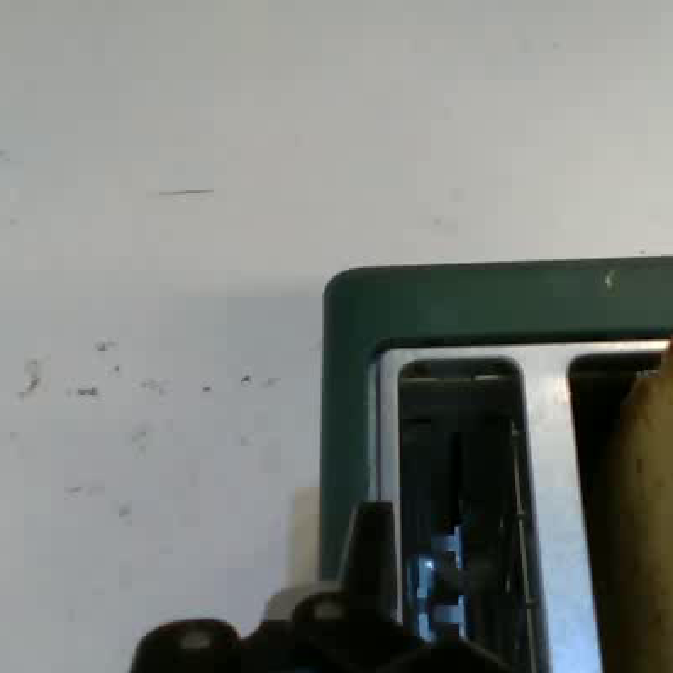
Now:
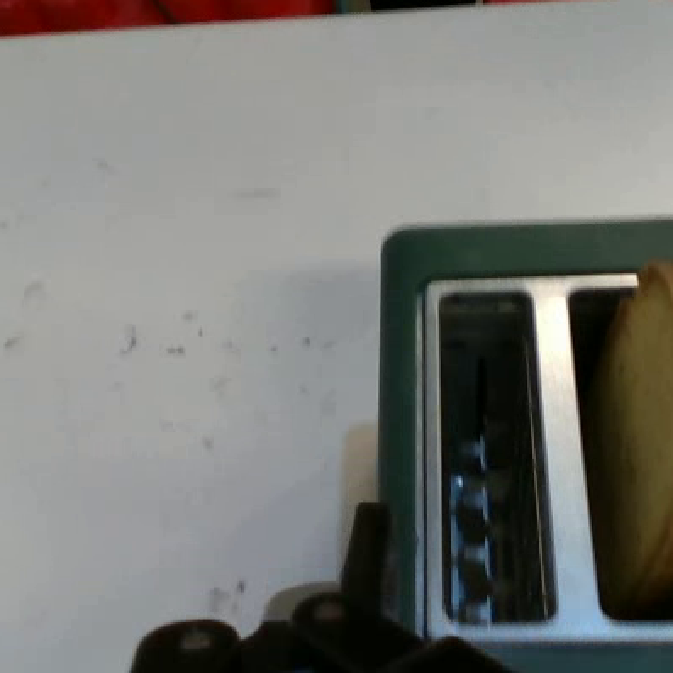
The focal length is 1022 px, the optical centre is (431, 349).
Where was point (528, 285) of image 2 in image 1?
[515, 354]
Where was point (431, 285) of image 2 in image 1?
[389, 354]
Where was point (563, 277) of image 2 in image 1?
[562, 344]
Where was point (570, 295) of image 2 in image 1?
[571, 365]
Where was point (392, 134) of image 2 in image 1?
[349, 120]
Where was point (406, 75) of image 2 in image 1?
[365, 48]
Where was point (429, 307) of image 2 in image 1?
[386, 381]
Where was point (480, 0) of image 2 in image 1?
out of view
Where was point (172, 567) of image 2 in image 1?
[76, 670]
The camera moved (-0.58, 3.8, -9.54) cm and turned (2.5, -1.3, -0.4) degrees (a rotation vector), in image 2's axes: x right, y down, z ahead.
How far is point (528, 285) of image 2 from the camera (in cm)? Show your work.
Same point in image 1: (515, 354)
Lens distortion: small
Corrected for the turn = (515, 354) rotated by (-2.5, 1.3, 0.4) degrees = (538, 399)
Parallax in y = 399 − 285 = 114 px
Pixels from centre = 399 − 349 = 50 px
Depth = (focal length × move down − pixels from centre × move ahead) / parallax = (1022 × 3.8 − 50 × (-9.54)) / 114 = (3883.6 − (-477)) / 114 = 4360.6 / 114 = 38.3 cm
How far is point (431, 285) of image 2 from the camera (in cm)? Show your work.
Same point in image 1: (389, 354)
Lens distortion: small
Corrected for the turn = (389, 354) rotated by (-2.5, 1.3, 0.4) degrees = (412, 398)
Parallax in y = 398 − 285 = 113 px
Pixels from centre = 398 − 349 = 49 px
Depth = (focal length × move down − pixels from centre × move ahead) / parallax = (1022 × 3.8 − 49 × (-9.54)) / 113 = (3883.6 − (-467.46)) / 113 = 4351.06 / 113 = 38.5 cm
